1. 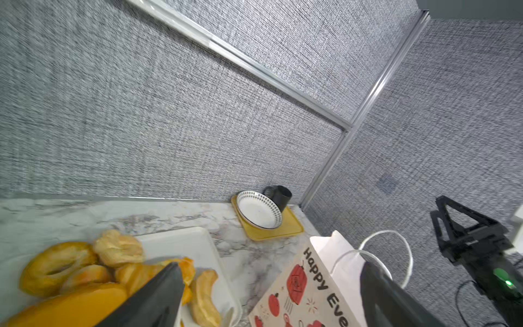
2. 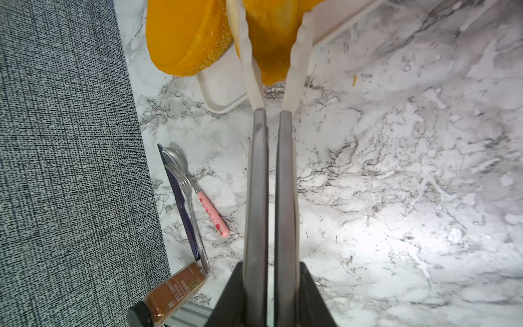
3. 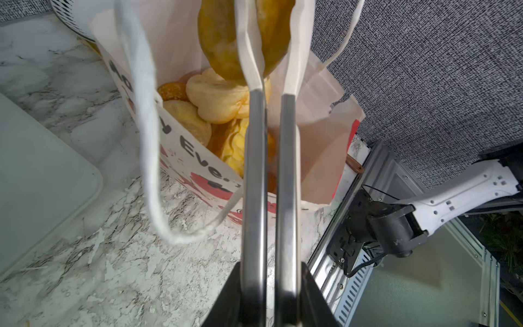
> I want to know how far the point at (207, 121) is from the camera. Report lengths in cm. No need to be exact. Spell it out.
Nineteen centimetres
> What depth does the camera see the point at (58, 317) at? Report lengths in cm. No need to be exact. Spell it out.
Twenty-four centimetres
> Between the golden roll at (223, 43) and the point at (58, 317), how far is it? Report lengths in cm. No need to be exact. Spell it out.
Thirty-eight centimetres
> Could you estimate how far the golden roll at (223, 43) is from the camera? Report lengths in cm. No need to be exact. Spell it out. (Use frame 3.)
Twelve centimetres
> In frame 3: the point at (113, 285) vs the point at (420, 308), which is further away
The point at (420, 308)
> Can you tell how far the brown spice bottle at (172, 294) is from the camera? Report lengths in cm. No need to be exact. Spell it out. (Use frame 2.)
Twenty-eight centimetres
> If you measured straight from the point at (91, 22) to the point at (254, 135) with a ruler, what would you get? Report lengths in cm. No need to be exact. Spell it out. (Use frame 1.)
Forty-seven centimetres
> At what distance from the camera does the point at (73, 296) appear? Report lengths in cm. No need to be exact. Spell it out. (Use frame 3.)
Twenty-five centimetres
